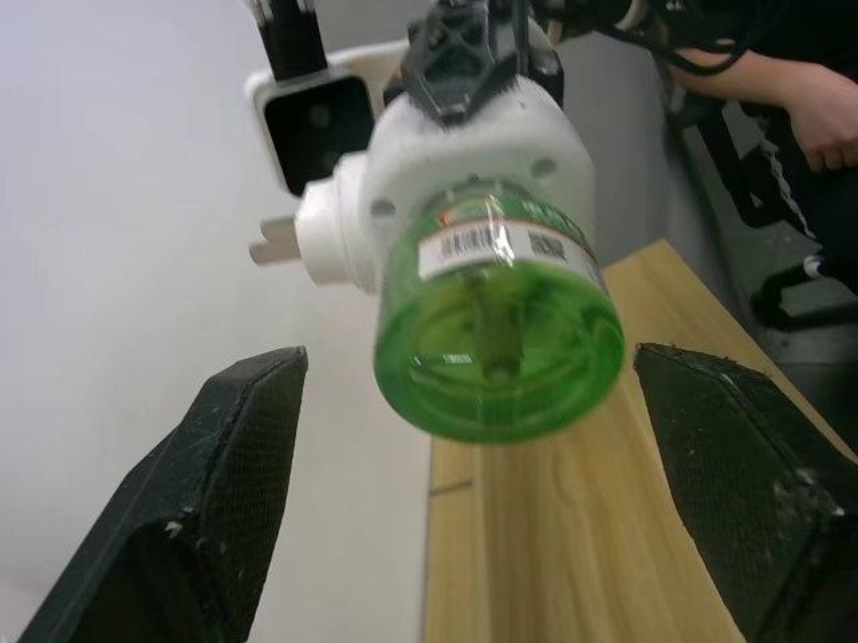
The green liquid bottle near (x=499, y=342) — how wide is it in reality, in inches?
1.7 in.
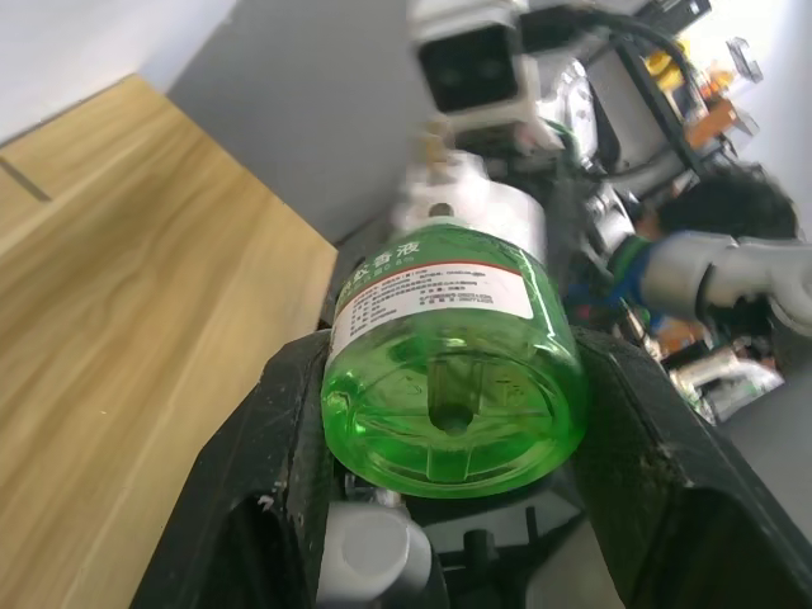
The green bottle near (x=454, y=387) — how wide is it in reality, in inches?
1.5 in.
